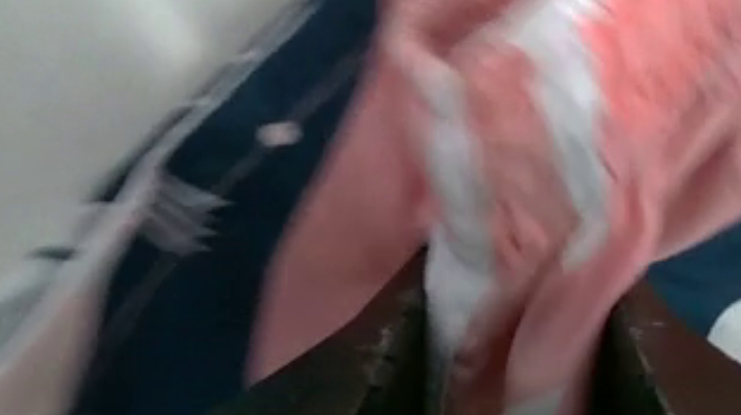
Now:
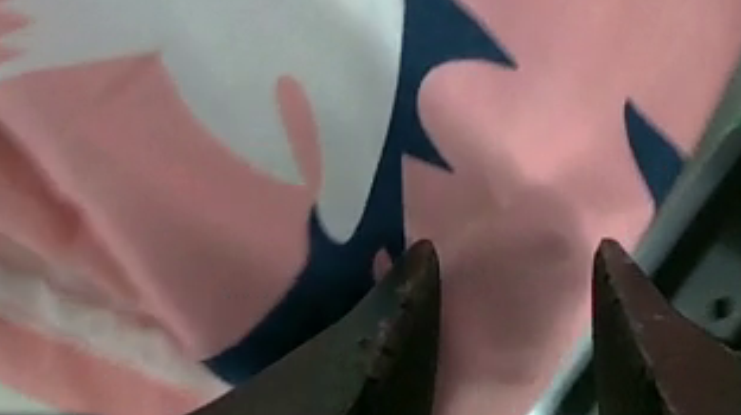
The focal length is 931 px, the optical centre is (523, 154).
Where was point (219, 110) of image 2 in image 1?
out of view
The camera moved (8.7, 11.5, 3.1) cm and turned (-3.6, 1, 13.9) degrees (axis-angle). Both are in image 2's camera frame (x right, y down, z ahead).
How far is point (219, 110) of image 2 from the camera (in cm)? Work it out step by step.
Match in image 1: out of view, so can't triangulate
Depth ≈ 13.7 cm
